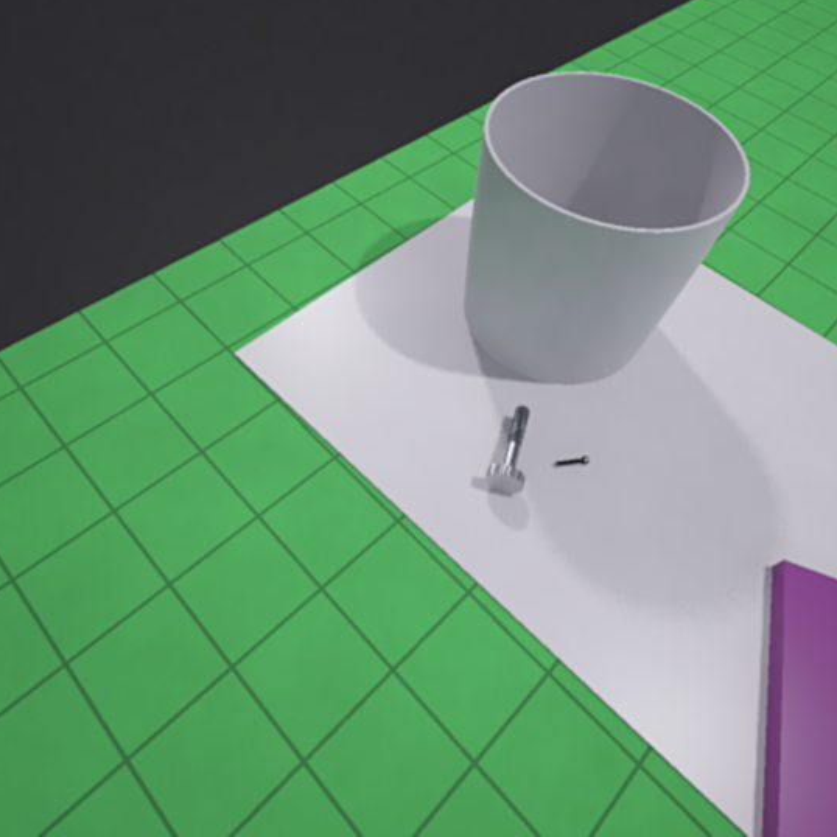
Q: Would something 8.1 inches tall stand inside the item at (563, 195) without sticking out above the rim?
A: No.
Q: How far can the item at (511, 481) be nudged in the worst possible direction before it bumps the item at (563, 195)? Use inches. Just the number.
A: 1.1
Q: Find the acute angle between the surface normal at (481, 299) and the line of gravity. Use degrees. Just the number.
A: 86
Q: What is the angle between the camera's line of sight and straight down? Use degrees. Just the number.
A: 32
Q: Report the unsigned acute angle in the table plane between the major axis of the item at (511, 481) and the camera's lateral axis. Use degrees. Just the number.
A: 72
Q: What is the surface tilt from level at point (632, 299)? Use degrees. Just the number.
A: 88
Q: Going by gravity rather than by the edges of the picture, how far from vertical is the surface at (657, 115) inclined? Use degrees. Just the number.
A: 1
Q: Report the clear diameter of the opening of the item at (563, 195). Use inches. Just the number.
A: 4.6
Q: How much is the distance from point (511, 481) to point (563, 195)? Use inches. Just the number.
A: 7.3
